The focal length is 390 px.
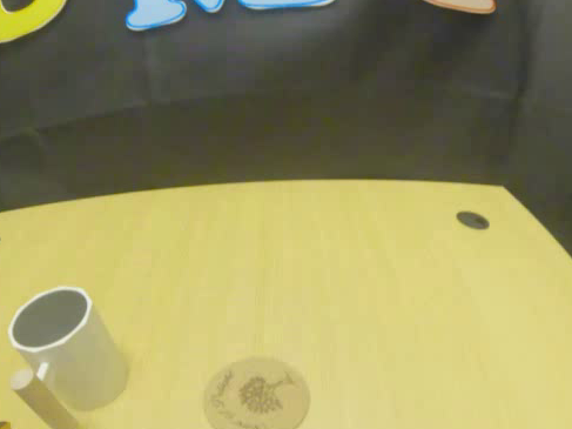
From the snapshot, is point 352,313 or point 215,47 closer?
point 352,313

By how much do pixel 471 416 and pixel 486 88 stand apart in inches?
21.96

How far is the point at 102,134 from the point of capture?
66.0cm

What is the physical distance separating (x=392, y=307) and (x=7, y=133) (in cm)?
80.9

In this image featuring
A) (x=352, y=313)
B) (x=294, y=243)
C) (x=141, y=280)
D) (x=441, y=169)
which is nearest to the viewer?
(x=352, y=313)

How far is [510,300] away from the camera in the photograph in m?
0.40

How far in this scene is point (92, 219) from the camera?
60.2 cm

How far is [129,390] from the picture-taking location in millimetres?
279

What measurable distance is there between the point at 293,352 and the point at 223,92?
1.603 feet

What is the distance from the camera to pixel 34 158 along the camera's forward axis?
0.67m

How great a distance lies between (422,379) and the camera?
0.980ft

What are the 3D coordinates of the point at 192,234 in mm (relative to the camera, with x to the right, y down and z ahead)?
(-135, 31, 537)

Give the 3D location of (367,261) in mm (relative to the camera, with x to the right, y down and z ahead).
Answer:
(103, 64, 471)

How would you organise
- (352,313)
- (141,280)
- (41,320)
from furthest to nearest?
(141,280), (352,313), (41,320)

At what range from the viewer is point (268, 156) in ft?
2.20

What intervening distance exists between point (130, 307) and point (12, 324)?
0.17 metres

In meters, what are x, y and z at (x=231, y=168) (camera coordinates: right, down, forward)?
(-0.095, -0.098, 0.689)

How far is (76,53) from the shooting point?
1.890 feet

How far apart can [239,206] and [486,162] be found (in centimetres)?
45.6

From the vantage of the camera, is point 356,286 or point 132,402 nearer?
point 132,402

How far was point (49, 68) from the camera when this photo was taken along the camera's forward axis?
0.58 m

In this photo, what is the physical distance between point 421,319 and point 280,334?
0.503 ft
